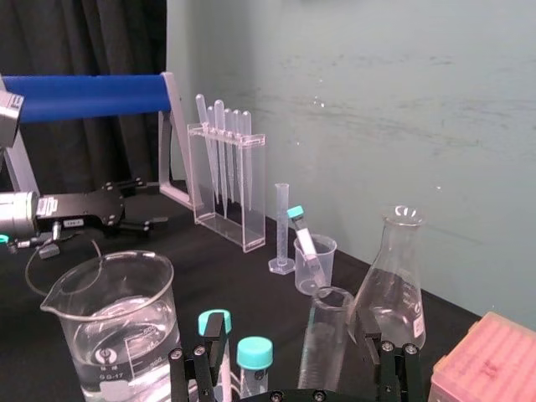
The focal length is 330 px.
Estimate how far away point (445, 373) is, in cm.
26.4
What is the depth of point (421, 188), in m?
0.69
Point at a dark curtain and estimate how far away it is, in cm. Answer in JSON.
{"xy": [76, 42], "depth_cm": 91.7}
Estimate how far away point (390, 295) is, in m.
0.33
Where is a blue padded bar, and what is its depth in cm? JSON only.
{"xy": [84, 96], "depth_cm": 55.4}
